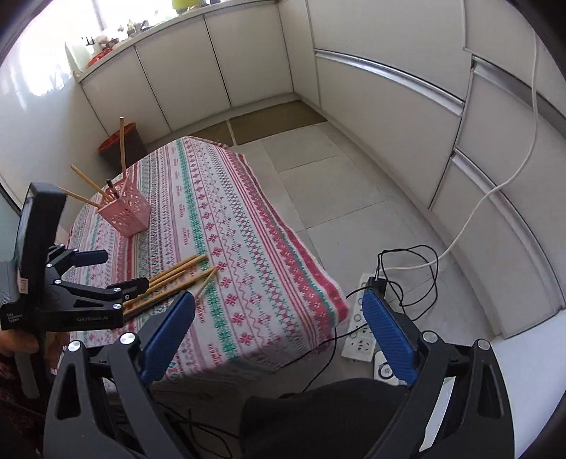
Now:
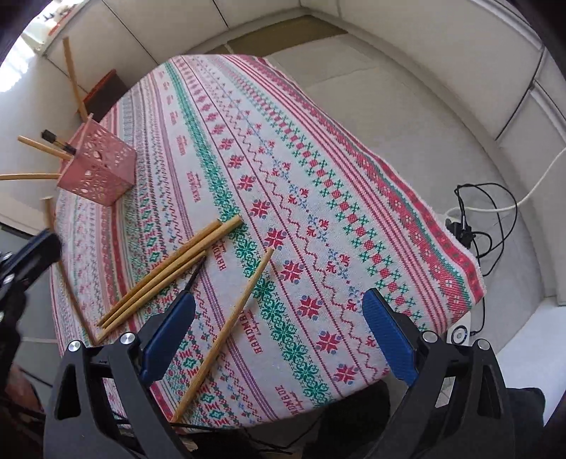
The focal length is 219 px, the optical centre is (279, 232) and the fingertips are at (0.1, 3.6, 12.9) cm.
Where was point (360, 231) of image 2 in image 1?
[261, 265]
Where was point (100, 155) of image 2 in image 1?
[129, 202]
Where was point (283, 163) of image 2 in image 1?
[232, 230]
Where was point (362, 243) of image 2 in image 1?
[261, 270]
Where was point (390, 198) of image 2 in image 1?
[282, 250]
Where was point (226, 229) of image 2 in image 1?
[197, 260]
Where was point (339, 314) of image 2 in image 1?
[245, 304]
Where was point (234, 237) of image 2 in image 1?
[201, 264]
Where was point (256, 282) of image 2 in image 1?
[207, 285]
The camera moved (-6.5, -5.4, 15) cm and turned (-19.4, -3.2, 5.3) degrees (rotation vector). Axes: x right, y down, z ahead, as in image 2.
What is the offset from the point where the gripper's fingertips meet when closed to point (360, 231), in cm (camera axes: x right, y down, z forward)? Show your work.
In image 1: (261, 265)
Lens distortion: small
Corrected for the turn = (261, 265) rotated by (19.4, 3.2, -5.3) degrees = (273, 191)
Shift in x = 273 − 360 = -87 px
Pixels from centre = 273 − 279 = -6 px
Depth = (focal length × move right − pixels from centre × move ahead) / shift = (219 × (-6.5) − (-6) × 15) / (-87) = (-1423.5 − (-90)) / (-87) = -1333.5 / (-87) = 15.3 cm
Right of the camera ≈ 5.9 cm
Down from the camera ≈ -0.1 cm
Offset = (right, down, depth) − fingertips = (5.9, -0.1, 15.3) − (0.1, 3.6, 12.9) = (5.8, -3.7, 2.4) cm
Between the fingers? no
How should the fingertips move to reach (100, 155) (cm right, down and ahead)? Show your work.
In image 1: (129, 202)
Lens distortion: too large to triangulate
Depth ≈ 17.9 cm
Right of the camera ≈ -21.1 cm
Down from the camera ≈ -9.2 cm
Offset = (right, down, depth) − fingertips = (-21.1, -9.2, 17.9) − (0.1, 3.6, 12.9) = (-21.2, -12.8, 5.0) cm
Between the fingers? no
